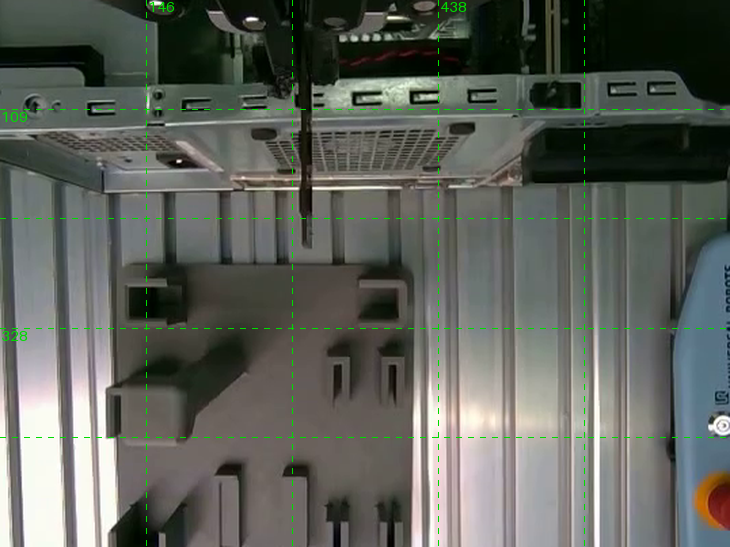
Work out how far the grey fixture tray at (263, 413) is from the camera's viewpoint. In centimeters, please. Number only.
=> 36.7
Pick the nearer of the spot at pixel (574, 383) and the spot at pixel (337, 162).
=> spot at pixel (337, 162)
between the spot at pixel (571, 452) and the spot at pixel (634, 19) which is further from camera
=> spot at pixel (571, 452)
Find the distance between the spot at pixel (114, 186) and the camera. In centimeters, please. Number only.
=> 36.1
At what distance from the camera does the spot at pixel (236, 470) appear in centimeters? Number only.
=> 36.4
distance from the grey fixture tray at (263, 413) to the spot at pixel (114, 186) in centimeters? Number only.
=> 18.6
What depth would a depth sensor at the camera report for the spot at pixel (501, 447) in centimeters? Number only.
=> 37.8
